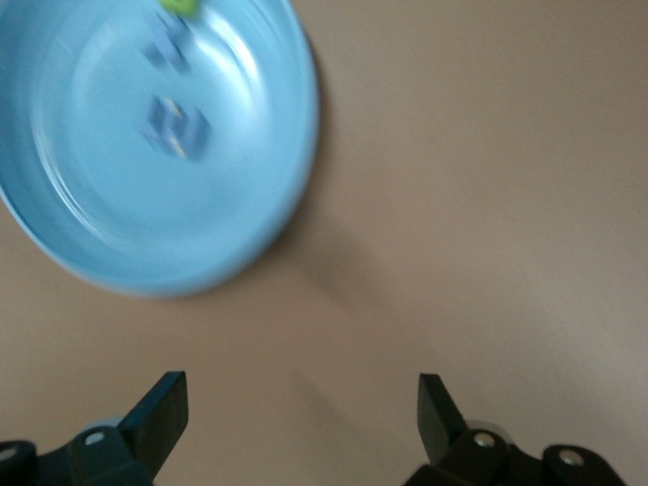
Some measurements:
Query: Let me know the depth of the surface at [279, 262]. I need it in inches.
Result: 9.2
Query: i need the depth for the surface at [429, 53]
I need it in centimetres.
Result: 20.6
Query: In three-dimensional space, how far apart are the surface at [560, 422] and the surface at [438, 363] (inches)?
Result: 2.9
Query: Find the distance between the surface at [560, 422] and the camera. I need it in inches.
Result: 8.6
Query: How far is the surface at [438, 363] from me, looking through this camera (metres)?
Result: 0.226
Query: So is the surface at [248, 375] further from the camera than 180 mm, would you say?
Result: Yes
